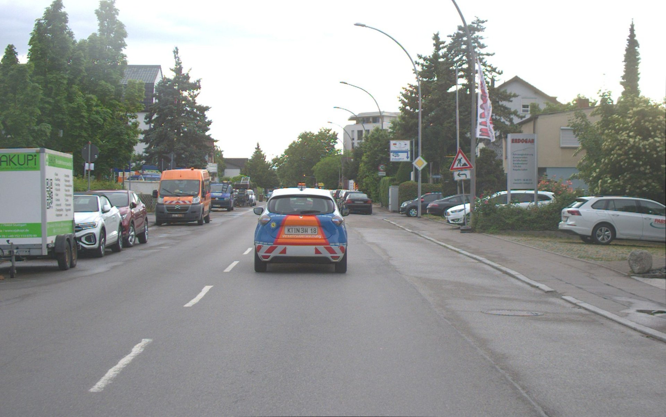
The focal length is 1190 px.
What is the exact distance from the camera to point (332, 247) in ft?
68.3

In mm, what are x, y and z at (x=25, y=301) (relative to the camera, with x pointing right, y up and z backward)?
(-4237, -1335, -16506)

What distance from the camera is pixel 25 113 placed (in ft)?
130

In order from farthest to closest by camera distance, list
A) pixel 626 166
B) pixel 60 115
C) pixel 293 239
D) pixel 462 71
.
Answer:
pixel 462 71 > pixel 60 115 > pixel 626 166 > pixel 293 239

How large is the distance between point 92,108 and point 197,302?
100ft

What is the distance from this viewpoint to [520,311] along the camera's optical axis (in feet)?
52.0

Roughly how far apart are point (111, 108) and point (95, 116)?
1.61m

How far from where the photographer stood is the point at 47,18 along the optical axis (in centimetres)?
4636

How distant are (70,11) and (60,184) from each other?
981 inches

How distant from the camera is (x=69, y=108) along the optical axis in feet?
149

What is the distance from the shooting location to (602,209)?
35.1m

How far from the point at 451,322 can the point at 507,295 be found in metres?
4.36

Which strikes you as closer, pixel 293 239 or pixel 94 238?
pixel 293 239

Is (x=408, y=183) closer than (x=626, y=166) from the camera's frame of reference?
No

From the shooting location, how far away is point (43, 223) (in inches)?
872

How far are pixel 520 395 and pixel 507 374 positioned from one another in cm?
102

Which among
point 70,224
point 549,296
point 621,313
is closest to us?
point 621,313

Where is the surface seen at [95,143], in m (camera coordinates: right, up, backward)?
(-9.22, 2.37, -46.62)

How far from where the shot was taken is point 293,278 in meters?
20.3

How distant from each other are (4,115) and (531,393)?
2637 centimetres

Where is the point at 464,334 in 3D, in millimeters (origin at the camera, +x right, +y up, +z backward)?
(1459, -1412, -12973)

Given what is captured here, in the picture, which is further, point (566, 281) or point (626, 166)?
point (626, 166)

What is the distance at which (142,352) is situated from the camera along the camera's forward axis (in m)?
11.2
